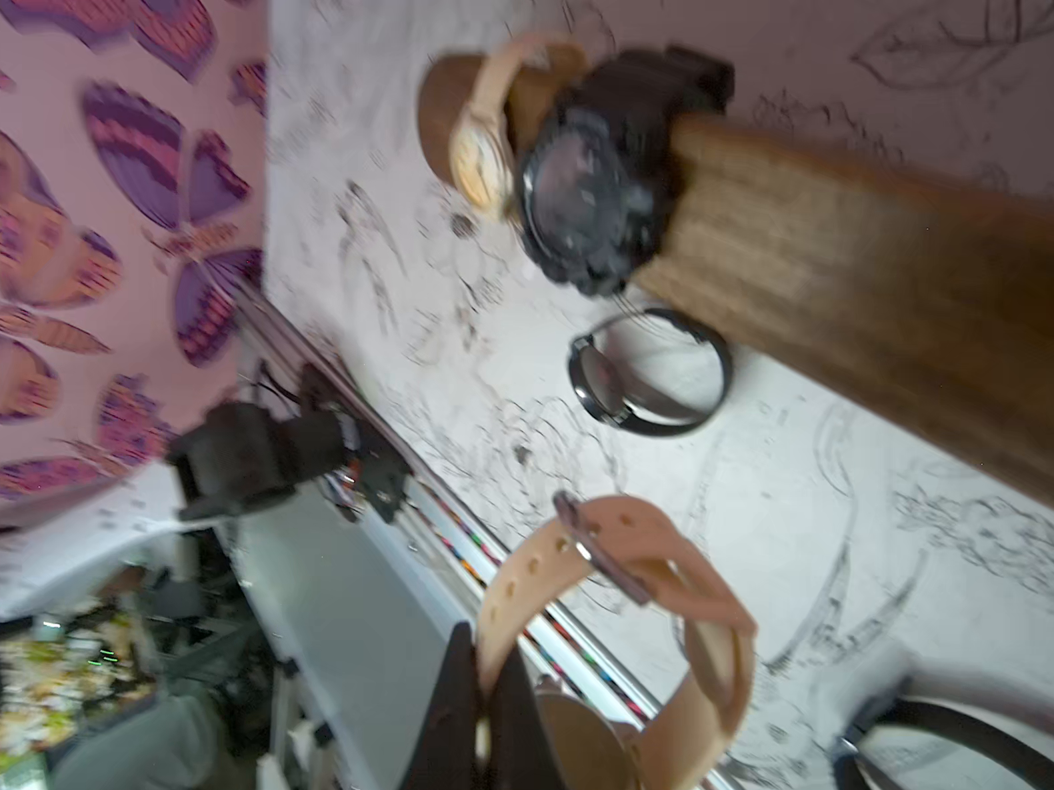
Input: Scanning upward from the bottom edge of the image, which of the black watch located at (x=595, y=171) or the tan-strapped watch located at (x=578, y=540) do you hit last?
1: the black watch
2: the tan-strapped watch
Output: 1: the black watch
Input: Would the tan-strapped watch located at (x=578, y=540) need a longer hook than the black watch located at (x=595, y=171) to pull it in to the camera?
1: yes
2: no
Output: 2: no
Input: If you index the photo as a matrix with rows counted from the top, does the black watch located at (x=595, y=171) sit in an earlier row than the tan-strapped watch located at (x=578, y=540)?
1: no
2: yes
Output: 2: yes
